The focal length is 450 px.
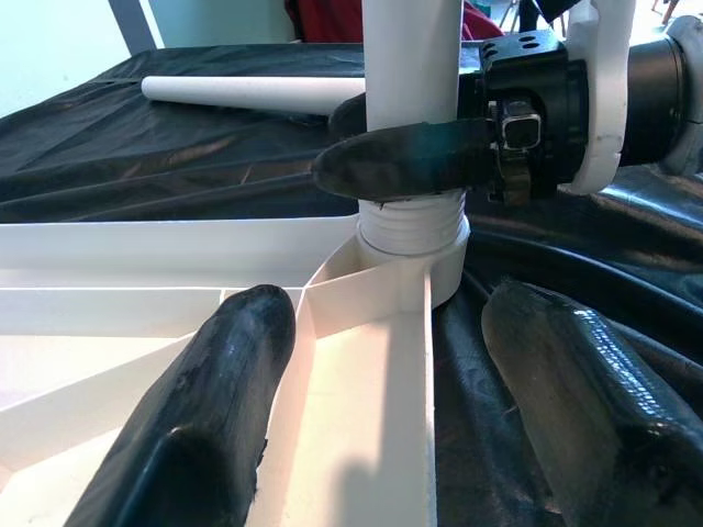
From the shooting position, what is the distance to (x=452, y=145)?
0.153 metres

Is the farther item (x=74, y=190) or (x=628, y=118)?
(x=74, y=190)

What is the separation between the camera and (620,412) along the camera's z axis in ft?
0.193

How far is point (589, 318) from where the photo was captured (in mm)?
74

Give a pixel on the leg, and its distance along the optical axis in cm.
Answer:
[412, 89], 15.7 cm

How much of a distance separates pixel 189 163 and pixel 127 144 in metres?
0.092

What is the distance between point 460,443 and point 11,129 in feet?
1.704

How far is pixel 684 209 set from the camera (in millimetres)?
247

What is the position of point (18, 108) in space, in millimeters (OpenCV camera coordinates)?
(-414, -184, 539)

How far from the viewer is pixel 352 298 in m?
0.191

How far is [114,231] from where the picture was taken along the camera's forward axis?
224 mm

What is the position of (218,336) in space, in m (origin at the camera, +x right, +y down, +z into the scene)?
(-0.024, 0.013, 0.075)

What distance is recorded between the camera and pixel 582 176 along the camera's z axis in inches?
6.26

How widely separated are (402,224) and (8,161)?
1.274 ft

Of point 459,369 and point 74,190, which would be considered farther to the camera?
point 74,190

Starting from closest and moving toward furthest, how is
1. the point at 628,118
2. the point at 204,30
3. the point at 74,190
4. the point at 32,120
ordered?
the point at 628,118, the point at 74,190, the point at 32,120, the point at 204,30

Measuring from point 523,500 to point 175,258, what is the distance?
0.188 m

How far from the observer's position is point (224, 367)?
6.8cm
